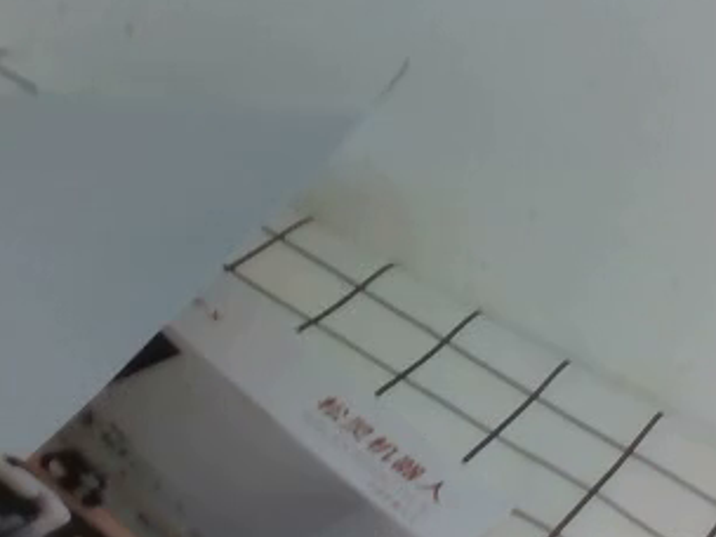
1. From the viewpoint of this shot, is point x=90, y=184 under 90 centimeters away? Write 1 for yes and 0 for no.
1
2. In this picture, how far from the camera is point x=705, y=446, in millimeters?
619
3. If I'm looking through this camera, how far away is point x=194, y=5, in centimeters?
66.8
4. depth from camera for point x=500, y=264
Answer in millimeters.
644
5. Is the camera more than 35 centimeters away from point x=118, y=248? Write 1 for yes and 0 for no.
1
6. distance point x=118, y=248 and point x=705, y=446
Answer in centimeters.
27.1
